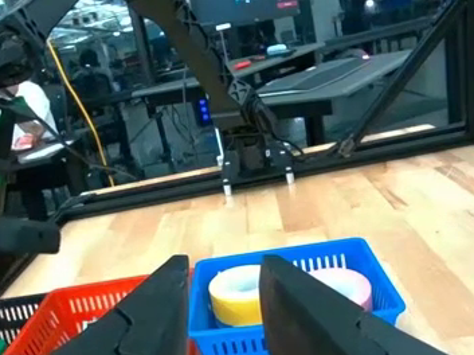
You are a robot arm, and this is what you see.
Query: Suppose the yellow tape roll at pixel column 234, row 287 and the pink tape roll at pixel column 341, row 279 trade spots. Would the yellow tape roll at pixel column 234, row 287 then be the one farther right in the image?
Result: yes
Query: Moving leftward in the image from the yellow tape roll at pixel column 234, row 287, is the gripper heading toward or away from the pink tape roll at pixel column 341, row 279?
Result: away from
